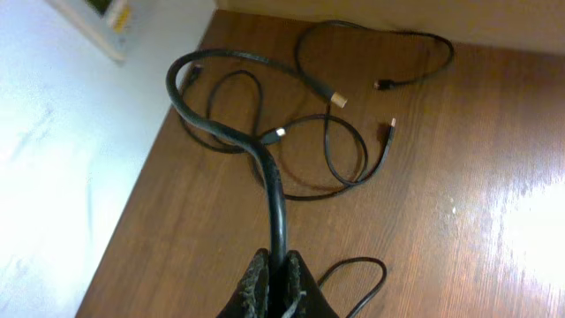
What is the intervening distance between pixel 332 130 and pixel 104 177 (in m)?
0.353

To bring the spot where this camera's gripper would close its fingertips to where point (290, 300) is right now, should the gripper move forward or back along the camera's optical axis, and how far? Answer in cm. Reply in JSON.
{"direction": "back", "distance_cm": 3.2}

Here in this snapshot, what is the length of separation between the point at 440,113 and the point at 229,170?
0.341 meters

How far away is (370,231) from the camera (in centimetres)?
40.0

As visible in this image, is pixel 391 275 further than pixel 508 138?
No

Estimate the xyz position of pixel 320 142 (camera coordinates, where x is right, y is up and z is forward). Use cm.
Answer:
(6.5, 2.4, 45.5)

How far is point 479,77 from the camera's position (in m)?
0.446

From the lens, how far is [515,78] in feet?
1.433

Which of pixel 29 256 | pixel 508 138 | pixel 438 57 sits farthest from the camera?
pixel 438 57

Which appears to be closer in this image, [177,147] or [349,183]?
[349,183]

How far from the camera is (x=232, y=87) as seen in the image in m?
0.517

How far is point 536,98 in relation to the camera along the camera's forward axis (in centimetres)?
42.2

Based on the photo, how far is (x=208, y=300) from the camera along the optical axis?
405 mm

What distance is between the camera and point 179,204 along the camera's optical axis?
1.510ft

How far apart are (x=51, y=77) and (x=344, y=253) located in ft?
1.374

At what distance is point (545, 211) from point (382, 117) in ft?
0.797

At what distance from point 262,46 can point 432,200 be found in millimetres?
388

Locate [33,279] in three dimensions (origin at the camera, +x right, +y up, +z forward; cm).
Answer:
(-31.0, -15.3, 35.7)

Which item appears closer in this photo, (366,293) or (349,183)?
(366,293)

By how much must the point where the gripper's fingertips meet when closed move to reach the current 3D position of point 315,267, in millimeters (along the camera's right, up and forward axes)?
(50, -117, 303)

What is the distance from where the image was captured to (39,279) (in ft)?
1.193

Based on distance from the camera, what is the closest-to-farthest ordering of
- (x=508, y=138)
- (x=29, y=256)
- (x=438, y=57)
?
(x=29, y=256)
(x=508, y=138)
(x=438, y=57)

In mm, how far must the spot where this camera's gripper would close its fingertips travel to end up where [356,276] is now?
332

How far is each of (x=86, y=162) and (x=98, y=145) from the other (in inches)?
1.13

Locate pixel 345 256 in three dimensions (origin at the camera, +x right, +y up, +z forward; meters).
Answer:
(0.091, -0.136, 0.395)

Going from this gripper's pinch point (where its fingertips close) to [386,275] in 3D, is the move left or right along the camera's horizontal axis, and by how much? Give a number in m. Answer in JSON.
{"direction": "right", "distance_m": 0.141}

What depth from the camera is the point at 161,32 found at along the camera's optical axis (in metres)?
0.458
